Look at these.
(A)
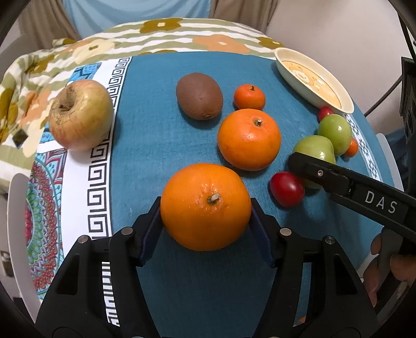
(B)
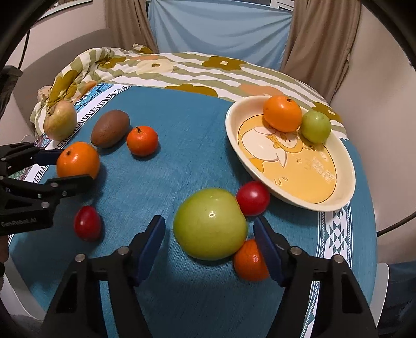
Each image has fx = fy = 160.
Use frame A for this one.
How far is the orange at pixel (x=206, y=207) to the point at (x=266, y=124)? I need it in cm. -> The orange at pixel (x=206, y=207) and the point at (x=266, y=124) sit about 8.6 centimeters from each other.
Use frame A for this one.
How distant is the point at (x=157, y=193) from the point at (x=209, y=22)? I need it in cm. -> The straight-line distance between the point at (x=209, y=22) and the point at (x=157, y=193) is 114.7 centimeters.
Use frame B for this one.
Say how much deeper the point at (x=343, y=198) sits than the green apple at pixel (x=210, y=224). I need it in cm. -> Depth-wise, the point at (x=343, y=198) exceeds the green apple at pixel (x=210, y=224) by 3.3 centimeters.
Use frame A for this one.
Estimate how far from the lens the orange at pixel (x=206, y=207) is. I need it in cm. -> From the lens, the orange at pixel (x=206, y=207) is about 8.2 centimeters away.
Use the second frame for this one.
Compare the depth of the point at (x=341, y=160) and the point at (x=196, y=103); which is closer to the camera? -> In the comparison between the point at (x=341, y=160) and the point at (x=196, y=103), the closer to the camera is the point at (x=341, y=160).
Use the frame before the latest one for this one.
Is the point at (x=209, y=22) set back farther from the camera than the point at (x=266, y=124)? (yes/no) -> Yes.
